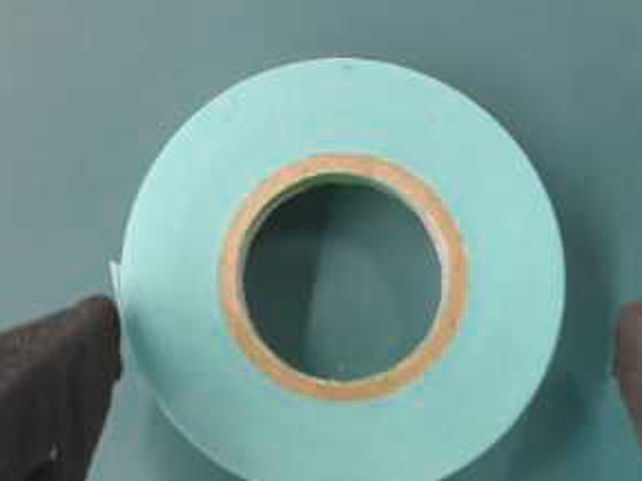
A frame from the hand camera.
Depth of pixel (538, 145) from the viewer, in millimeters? Close to 187 millimeters.
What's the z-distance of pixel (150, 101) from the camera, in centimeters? Depth: 18.9 centimeters.
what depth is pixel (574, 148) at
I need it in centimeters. 18.7 centimeters.
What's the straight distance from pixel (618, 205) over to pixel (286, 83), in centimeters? That's roughly 4.6 centimeters.
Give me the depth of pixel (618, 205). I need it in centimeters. Around 18.6 centimeters.
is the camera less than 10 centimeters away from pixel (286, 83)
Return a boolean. false
